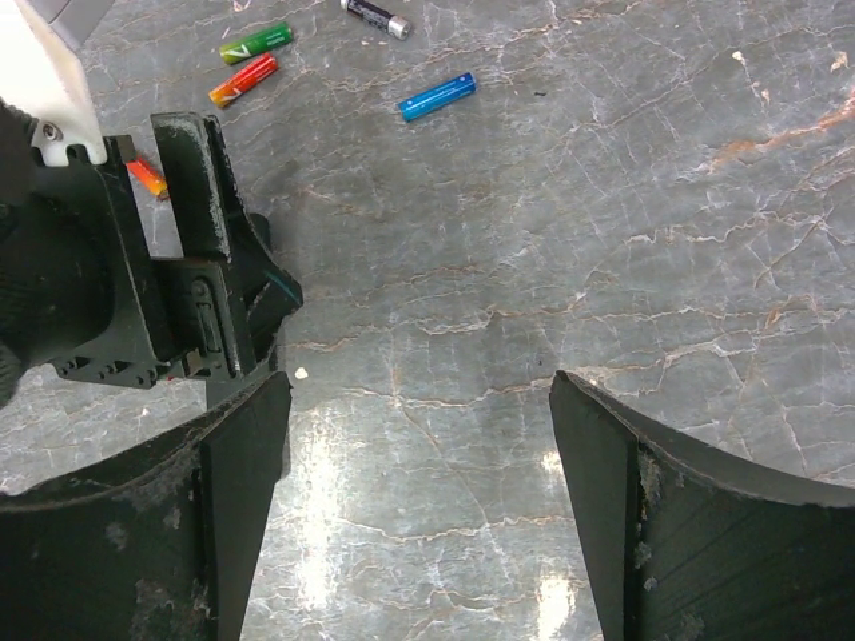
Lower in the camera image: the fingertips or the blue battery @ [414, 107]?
the fingertips
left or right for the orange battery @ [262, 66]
left
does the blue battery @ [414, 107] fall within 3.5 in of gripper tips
no
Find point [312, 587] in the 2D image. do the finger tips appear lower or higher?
higher
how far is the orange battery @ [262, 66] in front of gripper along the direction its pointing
224 mm
